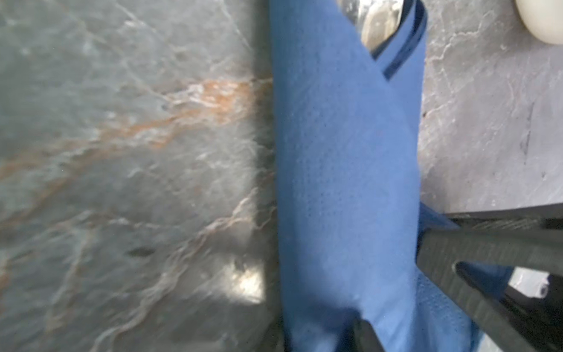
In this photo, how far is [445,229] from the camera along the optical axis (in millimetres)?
105

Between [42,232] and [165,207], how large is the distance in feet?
0.079

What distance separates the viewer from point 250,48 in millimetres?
81

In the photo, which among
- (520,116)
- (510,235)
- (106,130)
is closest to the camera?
(106,130)

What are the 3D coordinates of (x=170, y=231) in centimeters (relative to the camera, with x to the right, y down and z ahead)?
(-2.8, 1.4, 7.9)

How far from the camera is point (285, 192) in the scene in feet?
0.273

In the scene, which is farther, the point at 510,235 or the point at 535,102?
the point at 535,102

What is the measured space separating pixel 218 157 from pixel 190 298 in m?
0.038

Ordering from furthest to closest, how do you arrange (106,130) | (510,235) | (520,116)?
(520,116)
(510,235)
(106,130)

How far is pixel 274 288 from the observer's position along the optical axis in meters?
0.096

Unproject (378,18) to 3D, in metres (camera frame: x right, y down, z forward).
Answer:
(0.031, -0.047, 0.088)

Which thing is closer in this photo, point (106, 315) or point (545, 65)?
point (106, 315)

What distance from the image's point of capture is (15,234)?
0.066 meters

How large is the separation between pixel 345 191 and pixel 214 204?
0.122 ft

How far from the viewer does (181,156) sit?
0.255ft

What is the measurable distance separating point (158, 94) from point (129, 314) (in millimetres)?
52

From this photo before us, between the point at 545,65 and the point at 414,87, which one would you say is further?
the point at 545,65

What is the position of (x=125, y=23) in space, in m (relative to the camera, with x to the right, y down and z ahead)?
(-0.034, -0.032, 0.069)

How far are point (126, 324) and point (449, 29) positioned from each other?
0.149 m

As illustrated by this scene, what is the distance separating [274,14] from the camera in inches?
2.97

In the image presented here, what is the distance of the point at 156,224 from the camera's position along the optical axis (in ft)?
0.254

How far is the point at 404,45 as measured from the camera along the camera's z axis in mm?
92

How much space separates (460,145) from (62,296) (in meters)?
0.153
